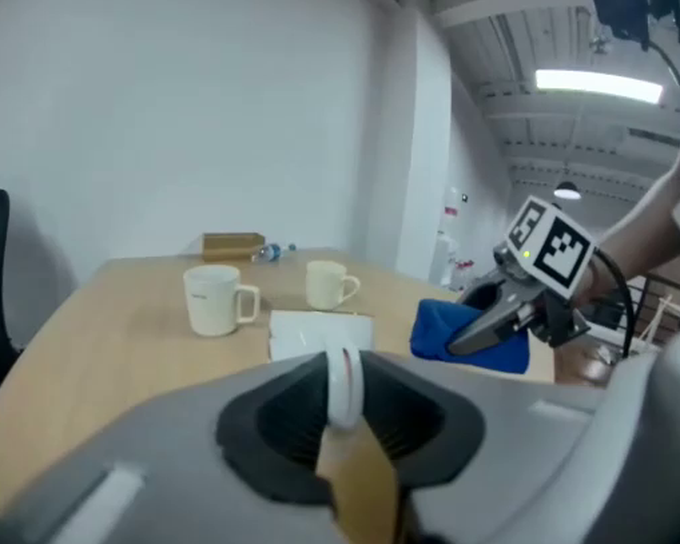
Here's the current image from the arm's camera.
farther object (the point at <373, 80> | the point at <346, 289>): the point at <373, 80>
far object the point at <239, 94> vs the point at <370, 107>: the point at <370, 107>
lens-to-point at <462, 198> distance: 2238 mm
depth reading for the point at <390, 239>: 1158 mm
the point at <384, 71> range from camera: 944 mm
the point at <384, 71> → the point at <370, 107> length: 342 mm
